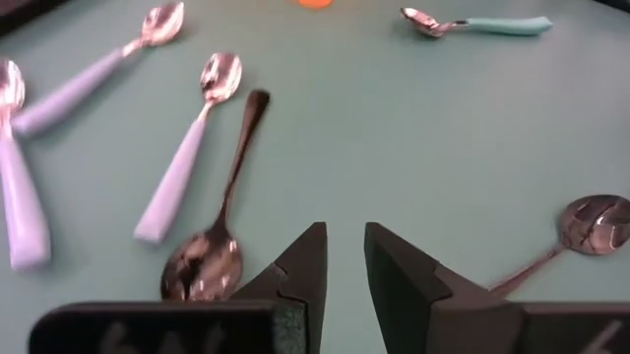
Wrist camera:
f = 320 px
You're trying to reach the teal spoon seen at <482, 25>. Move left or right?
Right.
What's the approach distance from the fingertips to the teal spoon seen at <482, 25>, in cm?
Around 27.8 cm.
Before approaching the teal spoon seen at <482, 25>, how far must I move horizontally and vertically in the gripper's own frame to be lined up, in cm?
Right 16.5 cm, up 9.6 cm.
